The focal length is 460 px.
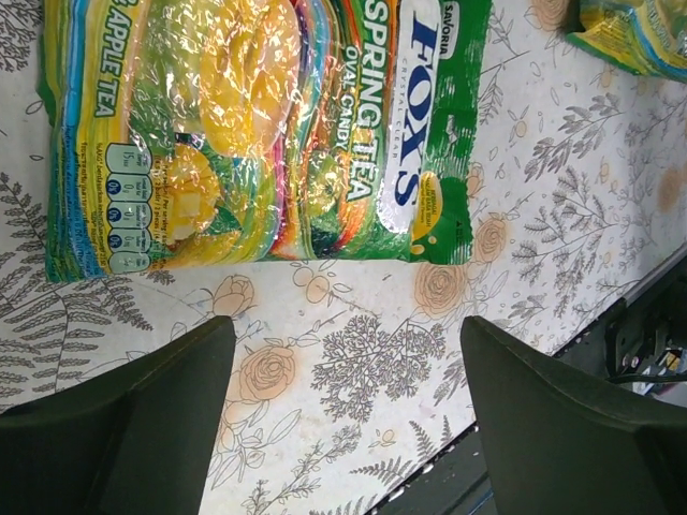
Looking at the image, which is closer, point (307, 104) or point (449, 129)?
point (307, 104)

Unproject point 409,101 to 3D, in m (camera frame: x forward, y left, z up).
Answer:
(0.184, -0.026, 0.062)

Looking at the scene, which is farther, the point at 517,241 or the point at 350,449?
the point at 517,241

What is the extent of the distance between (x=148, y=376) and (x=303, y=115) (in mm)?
102

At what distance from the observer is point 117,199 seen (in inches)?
5.46

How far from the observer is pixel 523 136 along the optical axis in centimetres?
26.2

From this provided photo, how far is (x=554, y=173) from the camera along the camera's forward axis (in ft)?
0.934

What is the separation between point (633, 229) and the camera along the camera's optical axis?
1.166 ft

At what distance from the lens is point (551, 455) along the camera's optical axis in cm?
8.2

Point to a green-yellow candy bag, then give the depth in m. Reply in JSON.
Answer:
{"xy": [253, 129], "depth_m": 0.152}

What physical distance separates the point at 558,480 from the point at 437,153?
15.2 centimetres

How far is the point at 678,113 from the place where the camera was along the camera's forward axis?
356mm

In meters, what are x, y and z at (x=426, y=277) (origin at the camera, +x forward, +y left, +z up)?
(0.243, -0.044, -0.011)

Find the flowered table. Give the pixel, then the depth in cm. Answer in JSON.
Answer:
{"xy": [371, 365], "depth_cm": 23.5}

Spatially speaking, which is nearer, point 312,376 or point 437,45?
point 437,45

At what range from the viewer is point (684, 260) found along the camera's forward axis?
1.351 ft

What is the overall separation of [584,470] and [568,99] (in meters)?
0.264

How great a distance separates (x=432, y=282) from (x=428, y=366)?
0.162 ft

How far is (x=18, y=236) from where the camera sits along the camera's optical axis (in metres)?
0.145
